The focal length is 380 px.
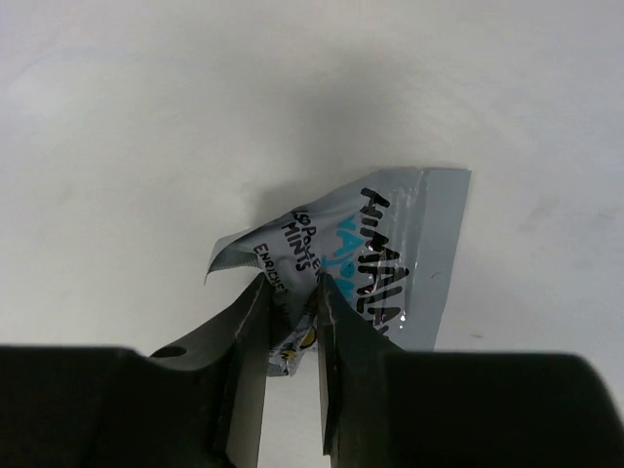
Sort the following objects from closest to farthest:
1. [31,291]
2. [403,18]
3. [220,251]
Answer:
[403,18] → [220,251] → [31,291]

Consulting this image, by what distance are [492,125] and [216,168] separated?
0.336ft

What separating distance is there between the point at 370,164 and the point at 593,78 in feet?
0.257

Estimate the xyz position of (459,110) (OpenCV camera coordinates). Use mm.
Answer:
(52, -45, 133)

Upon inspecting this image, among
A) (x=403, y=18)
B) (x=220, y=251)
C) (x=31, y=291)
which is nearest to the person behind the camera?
(x=403, y=18)

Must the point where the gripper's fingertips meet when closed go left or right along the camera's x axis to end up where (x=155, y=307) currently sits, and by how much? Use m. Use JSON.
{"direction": "left", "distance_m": 0.065}

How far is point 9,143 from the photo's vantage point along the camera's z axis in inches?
6.00

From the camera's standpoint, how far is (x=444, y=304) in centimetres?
15.5

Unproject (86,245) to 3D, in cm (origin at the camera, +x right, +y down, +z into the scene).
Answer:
(-9.8, 0.2, 16.5)

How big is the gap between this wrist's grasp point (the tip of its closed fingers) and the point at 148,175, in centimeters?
7.3

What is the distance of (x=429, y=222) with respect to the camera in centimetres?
14.0

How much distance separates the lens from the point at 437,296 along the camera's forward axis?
15.1 centimetres

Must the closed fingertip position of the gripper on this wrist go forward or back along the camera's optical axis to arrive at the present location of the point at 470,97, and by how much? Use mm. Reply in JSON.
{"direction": "back", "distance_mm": 18}

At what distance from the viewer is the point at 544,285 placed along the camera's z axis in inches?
5.97

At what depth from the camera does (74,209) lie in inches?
6.28

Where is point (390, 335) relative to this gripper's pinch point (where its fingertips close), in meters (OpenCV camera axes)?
(0.038, 0.022, 0.004)

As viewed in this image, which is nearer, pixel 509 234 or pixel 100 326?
pixel 509 234

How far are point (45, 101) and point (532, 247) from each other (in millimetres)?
197

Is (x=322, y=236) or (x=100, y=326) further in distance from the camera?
(x=100, y=326)

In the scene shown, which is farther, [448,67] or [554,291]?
[554,291]

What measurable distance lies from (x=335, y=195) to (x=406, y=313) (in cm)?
5.6

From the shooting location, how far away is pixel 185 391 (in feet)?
0.155

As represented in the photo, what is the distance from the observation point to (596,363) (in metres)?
0.161

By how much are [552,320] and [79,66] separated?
8.28 inches

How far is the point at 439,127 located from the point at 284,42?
0.062m

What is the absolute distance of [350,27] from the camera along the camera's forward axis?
0.128 meters

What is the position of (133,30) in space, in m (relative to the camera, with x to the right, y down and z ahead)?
(-0.064, -0.074, 0.134)
